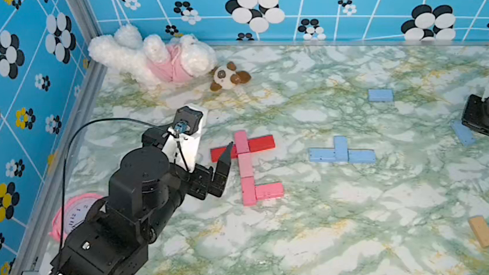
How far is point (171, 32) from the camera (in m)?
1.248
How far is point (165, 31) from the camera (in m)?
1.236
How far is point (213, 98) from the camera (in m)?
1.107
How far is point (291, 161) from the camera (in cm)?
99.3
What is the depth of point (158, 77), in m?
1.071
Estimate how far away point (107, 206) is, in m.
0.517
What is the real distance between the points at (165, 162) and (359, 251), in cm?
51.9
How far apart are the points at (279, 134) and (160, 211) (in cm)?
50.9
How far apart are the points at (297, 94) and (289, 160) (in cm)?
19.5
